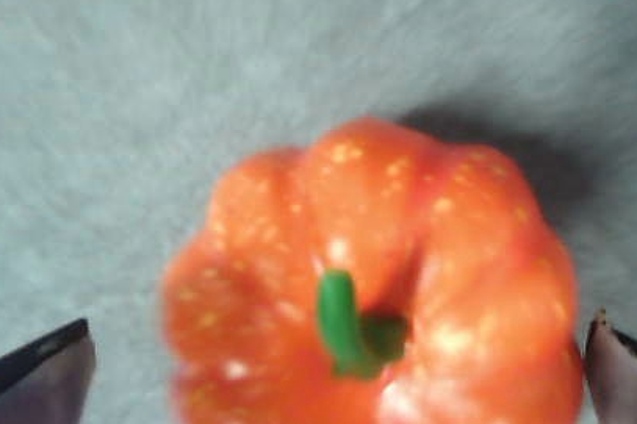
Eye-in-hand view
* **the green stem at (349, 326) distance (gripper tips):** 0.027 m.
